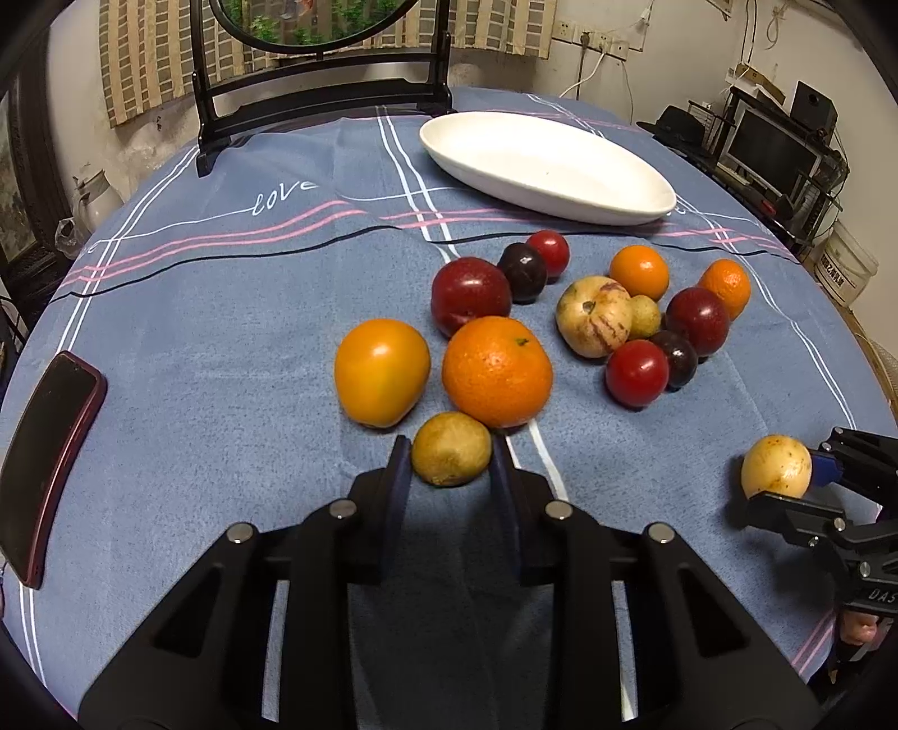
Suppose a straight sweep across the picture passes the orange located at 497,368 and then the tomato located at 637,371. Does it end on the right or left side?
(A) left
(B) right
B
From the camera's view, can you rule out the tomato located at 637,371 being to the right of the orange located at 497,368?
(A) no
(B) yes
A
